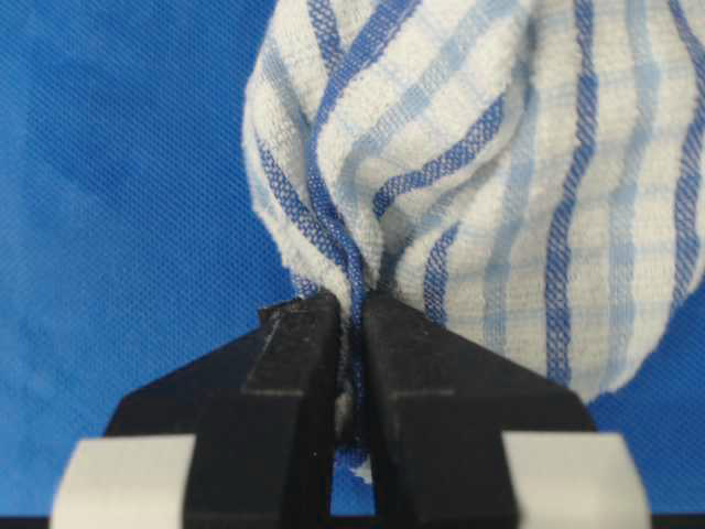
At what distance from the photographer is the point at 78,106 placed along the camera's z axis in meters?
0.160

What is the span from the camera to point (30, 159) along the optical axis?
16.0 centimetres

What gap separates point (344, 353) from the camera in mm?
138

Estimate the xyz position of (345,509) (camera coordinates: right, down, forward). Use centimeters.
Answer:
(-0.1, 5.2, 15.9)

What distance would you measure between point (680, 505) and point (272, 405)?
11.7cm

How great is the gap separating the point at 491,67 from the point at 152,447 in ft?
0.270

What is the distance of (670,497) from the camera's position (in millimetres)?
157

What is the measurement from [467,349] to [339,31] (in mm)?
63

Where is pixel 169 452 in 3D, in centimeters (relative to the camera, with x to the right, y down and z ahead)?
(-1.9, 1.9, 7.5)

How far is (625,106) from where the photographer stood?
13.2cm

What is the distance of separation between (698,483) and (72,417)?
0.139 meters

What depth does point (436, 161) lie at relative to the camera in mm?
127

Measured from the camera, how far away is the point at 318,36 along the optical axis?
5.10 inches

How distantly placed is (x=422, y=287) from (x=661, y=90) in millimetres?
57

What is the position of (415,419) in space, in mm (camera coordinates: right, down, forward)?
(8, 16, 81)

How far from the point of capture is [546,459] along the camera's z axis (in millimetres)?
75

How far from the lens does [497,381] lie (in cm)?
9.1

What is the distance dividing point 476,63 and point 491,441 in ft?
0.226
